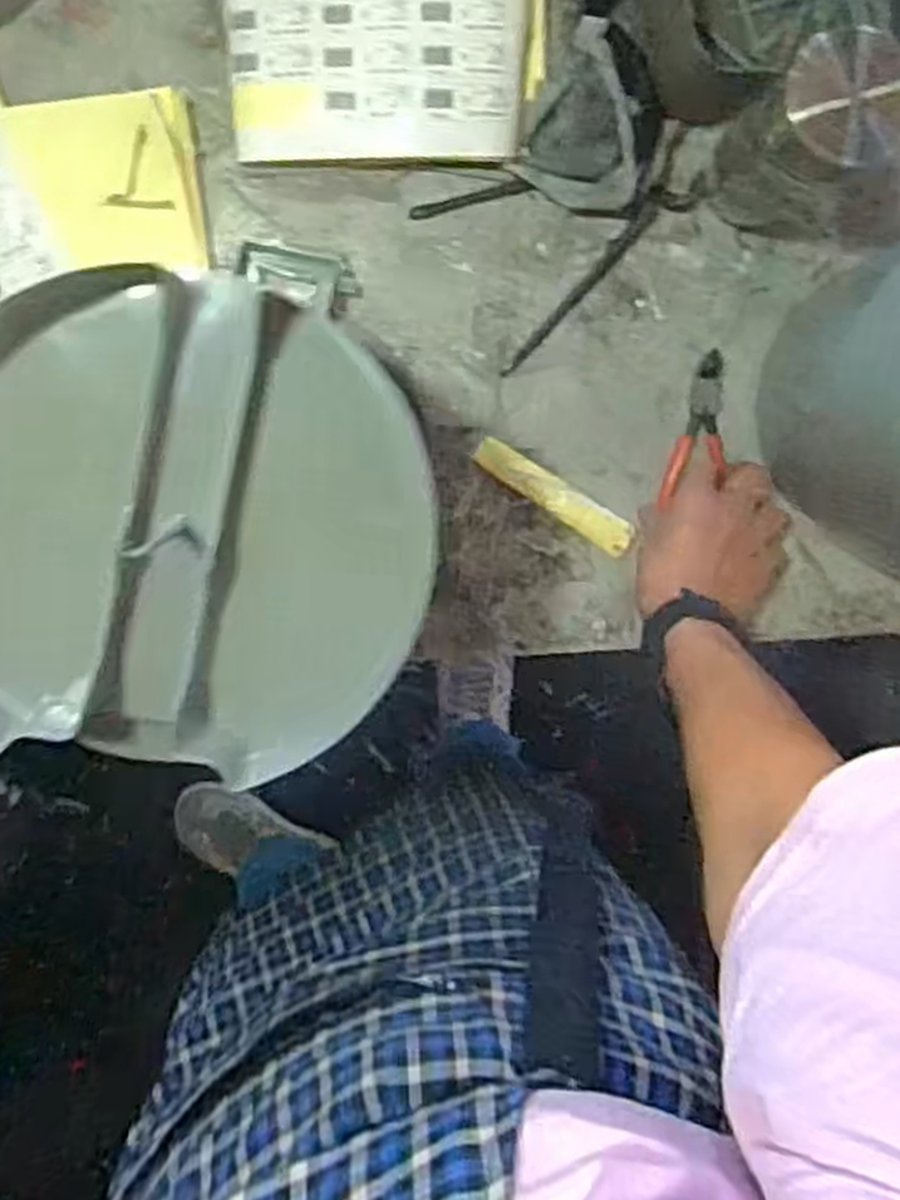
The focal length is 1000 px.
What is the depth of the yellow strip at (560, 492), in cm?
66.1
